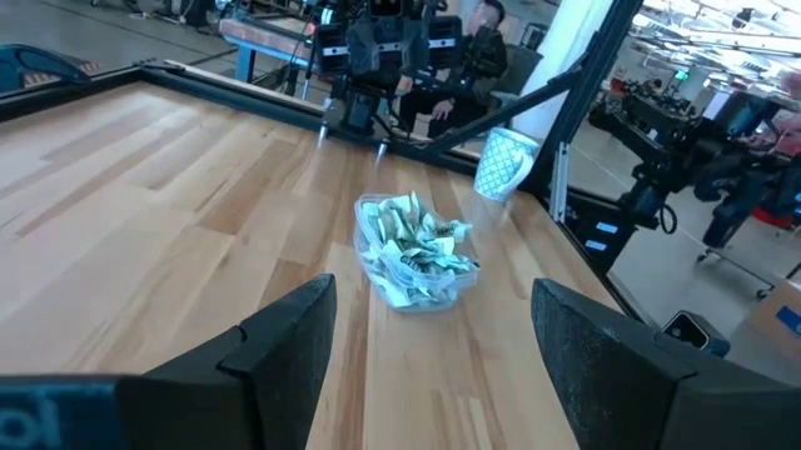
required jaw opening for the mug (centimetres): 8.0
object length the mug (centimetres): 11.3
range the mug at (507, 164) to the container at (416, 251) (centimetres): 34.5
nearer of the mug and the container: container
